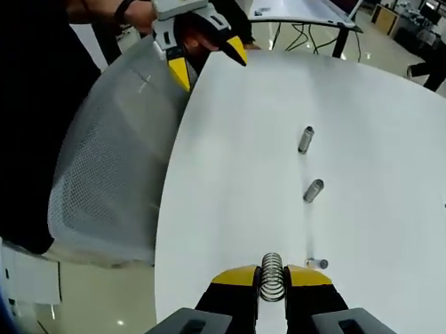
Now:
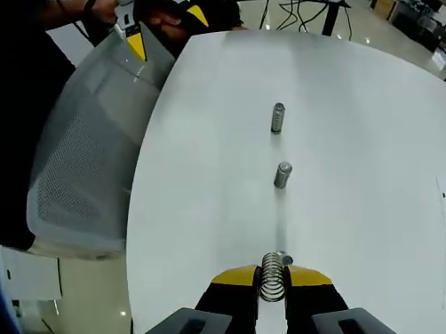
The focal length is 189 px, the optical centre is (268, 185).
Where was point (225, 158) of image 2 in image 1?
[256, 175]
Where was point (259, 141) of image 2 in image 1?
[285, 159]
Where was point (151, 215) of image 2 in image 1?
[183, 227]
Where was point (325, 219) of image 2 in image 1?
[347, 230]
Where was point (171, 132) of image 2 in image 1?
[201, 148]
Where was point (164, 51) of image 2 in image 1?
[190, 68]
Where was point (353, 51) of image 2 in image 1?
[364, 73]
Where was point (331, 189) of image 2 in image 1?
[352, 204]
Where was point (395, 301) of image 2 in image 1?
[408, 303]
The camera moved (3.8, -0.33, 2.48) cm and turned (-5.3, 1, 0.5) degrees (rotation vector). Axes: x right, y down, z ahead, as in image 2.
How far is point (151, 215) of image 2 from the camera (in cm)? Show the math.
In image 1: (183, 227)
Lens distortion: too large to triangulate
Depth by eye ≈ 23.1 cm
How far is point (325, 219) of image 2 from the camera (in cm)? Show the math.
In image 1: (347, 230)
Lens distortion: too large to triangulate
Depth by eye ≈ 24.2 cm
